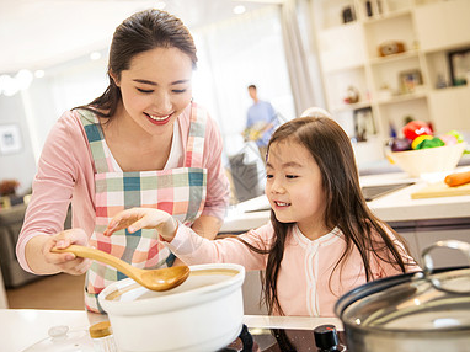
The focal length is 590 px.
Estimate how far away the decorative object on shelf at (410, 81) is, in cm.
623.8
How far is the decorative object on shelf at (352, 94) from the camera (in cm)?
677.0
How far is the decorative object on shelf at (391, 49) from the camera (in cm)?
623.8
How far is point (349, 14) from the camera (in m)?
6.578
